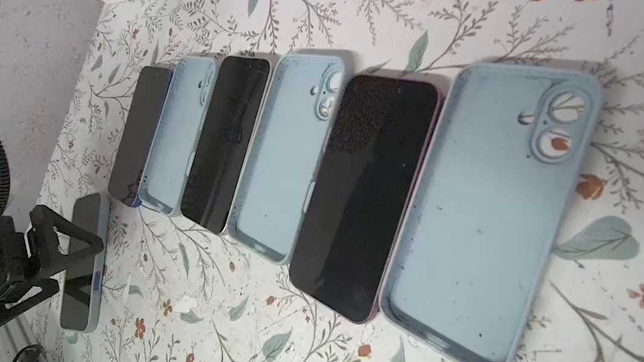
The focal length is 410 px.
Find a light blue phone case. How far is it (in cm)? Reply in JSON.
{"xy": [193, 81], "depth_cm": 41.5}
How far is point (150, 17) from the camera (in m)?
0.503
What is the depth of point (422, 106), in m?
0.246
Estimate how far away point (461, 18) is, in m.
0.252
